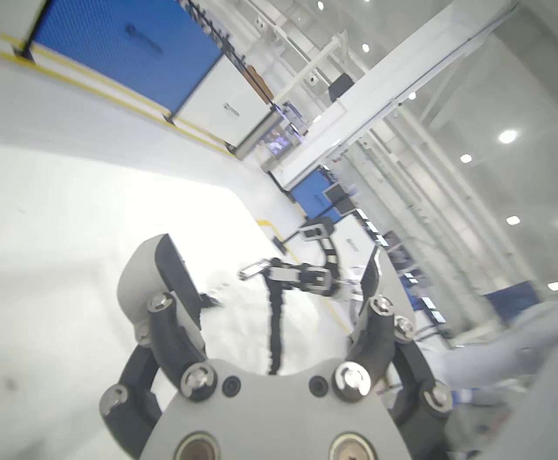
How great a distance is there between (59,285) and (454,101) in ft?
17.60

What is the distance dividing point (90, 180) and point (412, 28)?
503.2 cm

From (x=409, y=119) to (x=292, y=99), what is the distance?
98.36 inches

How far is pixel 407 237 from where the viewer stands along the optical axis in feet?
15.40

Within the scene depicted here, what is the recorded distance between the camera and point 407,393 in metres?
0.07

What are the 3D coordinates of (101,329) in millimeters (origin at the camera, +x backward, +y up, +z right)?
(-226, -104, -197)

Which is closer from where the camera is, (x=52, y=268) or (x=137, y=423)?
(x=137, y=423)

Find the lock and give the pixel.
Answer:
(255, 269)

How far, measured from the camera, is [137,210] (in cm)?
38.6

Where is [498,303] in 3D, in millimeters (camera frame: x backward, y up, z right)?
(-3070, -1052, 3589)

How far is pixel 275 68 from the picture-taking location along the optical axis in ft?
14.45

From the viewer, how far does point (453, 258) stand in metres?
4.32

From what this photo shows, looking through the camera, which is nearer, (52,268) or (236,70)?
(52,268)

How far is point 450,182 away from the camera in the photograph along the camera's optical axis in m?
4.06

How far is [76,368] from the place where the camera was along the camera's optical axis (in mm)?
187

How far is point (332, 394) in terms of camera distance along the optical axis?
54mm

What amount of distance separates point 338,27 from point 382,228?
4557mm

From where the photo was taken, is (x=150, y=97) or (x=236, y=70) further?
(x=236, y=70)
